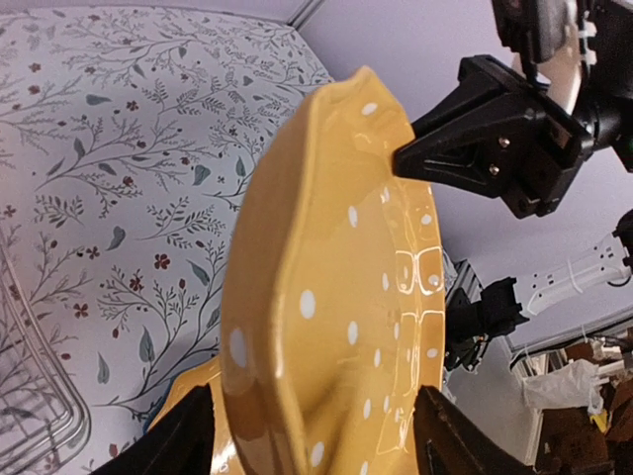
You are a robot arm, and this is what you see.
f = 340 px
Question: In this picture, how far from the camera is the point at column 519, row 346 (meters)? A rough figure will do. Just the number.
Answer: 0.72

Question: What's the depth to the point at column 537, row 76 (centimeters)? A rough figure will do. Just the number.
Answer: 17

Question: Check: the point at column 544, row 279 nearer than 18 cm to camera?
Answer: Nope.

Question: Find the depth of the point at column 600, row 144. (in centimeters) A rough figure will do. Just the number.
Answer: 18

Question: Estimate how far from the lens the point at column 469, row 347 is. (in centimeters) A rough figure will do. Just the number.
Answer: 57

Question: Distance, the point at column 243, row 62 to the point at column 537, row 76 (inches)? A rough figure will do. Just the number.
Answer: 19

